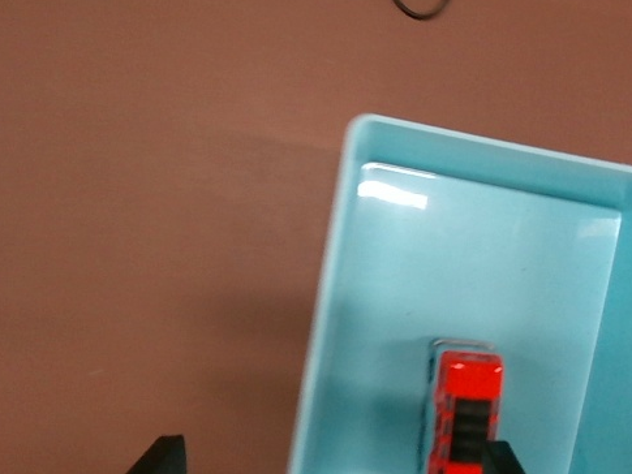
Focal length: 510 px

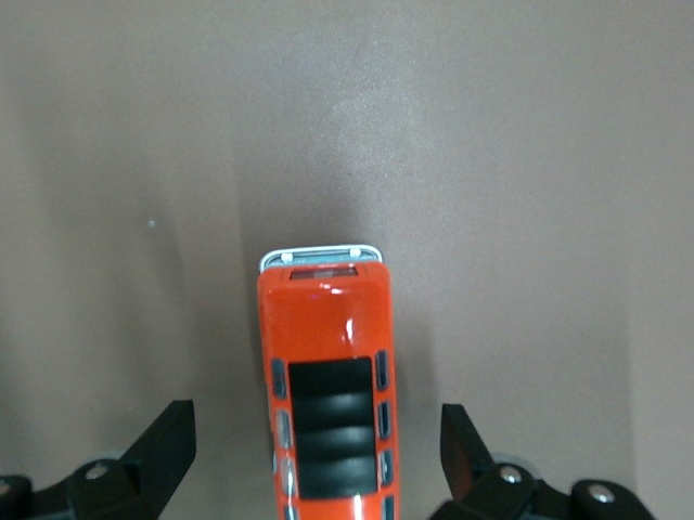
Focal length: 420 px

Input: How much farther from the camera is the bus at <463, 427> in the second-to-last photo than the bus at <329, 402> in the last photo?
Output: 8.6 in.
